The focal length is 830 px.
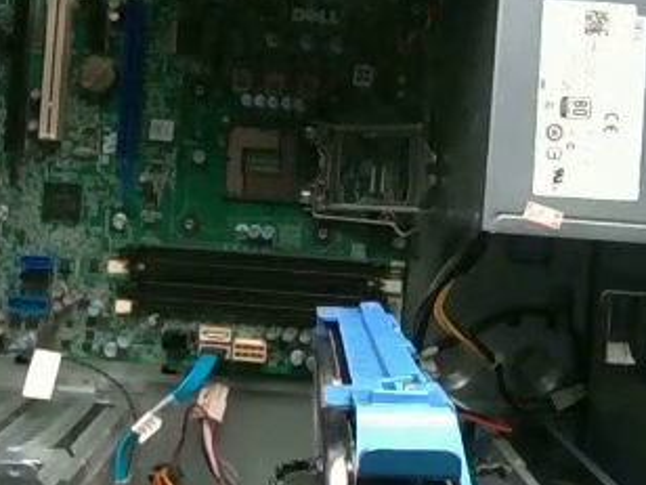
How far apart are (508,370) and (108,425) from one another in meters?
0.225

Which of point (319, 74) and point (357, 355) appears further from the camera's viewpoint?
point (319, 74)

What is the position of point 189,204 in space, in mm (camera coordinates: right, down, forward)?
(-74, -21, 463)

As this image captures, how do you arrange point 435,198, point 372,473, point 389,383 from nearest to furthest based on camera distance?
point 372,473
point 389,383
point 435,198

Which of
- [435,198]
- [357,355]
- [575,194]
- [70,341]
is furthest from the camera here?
[70,341]

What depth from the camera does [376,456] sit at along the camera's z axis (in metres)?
0.136

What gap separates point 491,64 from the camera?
0.329 metres

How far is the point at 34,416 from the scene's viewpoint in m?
0.416

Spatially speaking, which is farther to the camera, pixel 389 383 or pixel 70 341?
pixel 70 341

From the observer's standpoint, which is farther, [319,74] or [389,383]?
[319,74]

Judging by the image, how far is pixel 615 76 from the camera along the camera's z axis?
0.324 meters

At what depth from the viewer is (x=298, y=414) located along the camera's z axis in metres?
0.484

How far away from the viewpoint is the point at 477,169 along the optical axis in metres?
0.344

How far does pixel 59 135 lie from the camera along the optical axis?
1.474ft

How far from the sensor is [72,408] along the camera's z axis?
43.4 cm

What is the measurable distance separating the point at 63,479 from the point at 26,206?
0.175 meters

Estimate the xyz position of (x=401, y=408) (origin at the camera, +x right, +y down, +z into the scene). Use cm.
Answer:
(1.4, 2.9, 14.7)

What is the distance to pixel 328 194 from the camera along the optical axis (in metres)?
0.459

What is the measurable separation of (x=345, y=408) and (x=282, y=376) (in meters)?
0.320

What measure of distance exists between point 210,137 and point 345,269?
0.105m

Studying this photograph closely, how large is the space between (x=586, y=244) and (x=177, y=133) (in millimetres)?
242

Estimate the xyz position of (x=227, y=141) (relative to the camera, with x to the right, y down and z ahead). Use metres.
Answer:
(-0.053, -0.056, 0.460)

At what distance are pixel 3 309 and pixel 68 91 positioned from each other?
4.97 inches
